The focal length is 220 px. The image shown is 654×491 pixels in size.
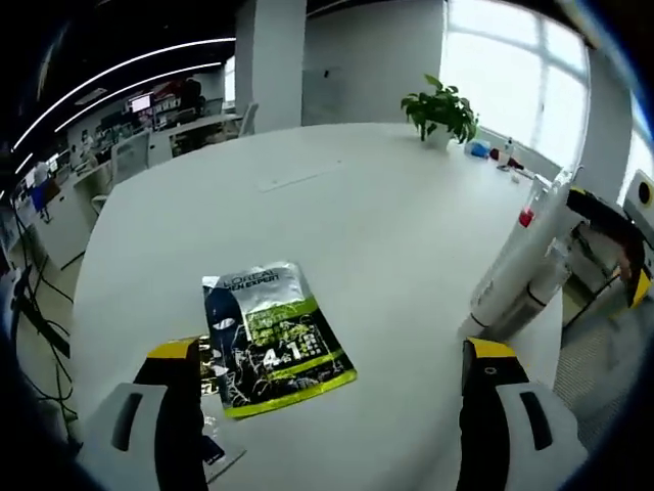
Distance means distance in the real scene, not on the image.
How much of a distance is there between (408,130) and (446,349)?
1.360 m

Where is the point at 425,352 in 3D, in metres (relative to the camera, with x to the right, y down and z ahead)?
(0.090, 0.103, 0.177)

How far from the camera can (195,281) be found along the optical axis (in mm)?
226

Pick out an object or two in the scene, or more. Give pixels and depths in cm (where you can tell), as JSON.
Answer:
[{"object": "potted plant", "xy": [440, 102], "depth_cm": 70.8}, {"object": "tube", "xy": [516, 268], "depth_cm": 11.8}, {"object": "small bottle", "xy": [550, 279]}, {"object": "small dark packet", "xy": [208, 451]}]

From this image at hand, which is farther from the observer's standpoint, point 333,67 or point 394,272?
point 333,67

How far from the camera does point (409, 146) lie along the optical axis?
0.795 metres

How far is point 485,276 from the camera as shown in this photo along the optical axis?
0.655ft

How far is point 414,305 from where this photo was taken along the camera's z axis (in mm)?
220

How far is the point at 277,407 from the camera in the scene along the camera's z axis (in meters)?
0.134

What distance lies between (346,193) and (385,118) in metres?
2.621

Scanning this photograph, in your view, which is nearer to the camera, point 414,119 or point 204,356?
point 204,356

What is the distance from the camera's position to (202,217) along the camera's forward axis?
1.094 feet

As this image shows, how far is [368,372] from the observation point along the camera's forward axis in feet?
0.535

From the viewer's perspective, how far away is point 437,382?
15.1 cm

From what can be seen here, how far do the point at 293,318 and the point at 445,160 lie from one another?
2.631 ft

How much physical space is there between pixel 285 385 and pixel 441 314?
0.176m

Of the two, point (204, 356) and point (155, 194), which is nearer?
point (204, 356)

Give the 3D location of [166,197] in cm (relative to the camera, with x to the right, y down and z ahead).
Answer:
(-39.5, -11.3, 39.6)
